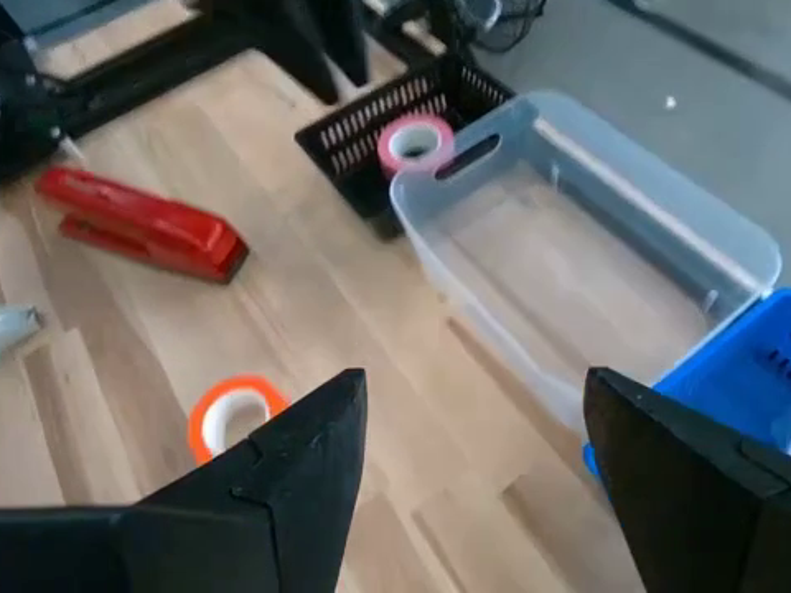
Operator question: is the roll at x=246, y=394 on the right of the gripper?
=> No.
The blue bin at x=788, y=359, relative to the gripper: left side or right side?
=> Right.
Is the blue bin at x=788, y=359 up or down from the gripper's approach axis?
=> Down.
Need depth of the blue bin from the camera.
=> 30.6 cm.
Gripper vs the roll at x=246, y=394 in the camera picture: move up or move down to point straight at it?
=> Down.
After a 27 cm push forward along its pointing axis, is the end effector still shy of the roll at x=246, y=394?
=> No.
